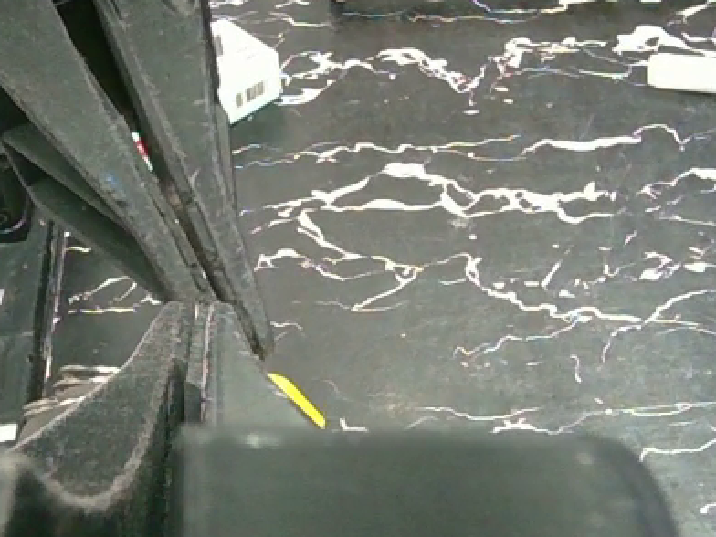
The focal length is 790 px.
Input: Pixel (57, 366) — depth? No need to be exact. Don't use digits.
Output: Thirty-five centimetres.
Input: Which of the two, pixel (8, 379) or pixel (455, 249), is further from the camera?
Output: Pixel (455, 249).
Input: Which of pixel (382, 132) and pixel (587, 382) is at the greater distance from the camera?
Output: Pixel (382, 132).
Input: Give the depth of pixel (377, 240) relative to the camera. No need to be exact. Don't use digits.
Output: Forty centimetres.
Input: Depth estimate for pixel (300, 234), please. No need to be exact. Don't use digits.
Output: Forty centimetres.
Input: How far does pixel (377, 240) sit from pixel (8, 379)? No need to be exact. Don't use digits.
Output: Nineteen centimetres.
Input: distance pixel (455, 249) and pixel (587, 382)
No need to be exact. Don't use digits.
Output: Nine centimetres.
